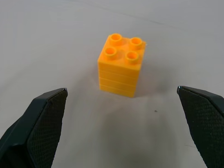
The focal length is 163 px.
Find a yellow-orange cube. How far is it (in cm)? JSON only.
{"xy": [121, 65], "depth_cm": 12.0}
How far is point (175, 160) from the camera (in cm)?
10.6
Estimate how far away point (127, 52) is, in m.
0.119
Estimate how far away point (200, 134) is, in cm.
7.7
